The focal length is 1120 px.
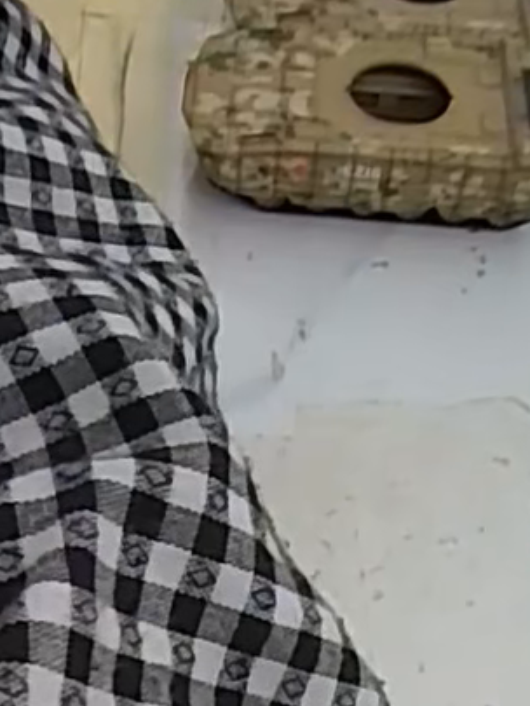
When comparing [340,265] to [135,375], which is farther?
[340,265]

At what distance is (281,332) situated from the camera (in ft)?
0.86

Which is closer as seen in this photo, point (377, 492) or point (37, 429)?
point (37, 429)

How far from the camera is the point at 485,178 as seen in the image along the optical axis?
269 millimetres

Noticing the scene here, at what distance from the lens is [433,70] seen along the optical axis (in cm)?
29.5

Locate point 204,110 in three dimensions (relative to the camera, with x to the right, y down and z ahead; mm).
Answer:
(-15, -58, 279)

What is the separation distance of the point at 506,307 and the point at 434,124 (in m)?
0.05

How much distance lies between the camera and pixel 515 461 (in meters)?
0.24

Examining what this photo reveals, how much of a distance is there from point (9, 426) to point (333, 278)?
139 millimetres

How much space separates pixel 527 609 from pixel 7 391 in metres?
0.12

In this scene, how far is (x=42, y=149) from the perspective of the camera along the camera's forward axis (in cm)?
20.9

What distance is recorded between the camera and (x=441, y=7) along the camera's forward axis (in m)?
0.31

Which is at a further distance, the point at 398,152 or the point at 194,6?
the point at 194,6

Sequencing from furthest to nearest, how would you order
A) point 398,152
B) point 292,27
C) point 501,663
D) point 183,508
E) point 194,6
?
point 194,6 → point 292,27 → point 398,152 → point 501,663 → point 183,508

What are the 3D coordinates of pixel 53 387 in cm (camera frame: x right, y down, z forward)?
(-2.8, 0.5, 15.1)

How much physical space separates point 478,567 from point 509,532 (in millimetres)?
12

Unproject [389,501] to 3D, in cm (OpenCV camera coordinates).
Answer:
(2.6, 3.1, 23.4)

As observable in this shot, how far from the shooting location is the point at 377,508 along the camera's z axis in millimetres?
232

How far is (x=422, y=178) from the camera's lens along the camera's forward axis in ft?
0.89

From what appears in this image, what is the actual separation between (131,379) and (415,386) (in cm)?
11.8

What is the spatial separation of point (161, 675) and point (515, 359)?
15.6 cm

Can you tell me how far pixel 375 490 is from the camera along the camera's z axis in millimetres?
234

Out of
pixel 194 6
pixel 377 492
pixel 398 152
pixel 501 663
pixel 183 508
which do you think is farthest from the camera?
pixel 194 6
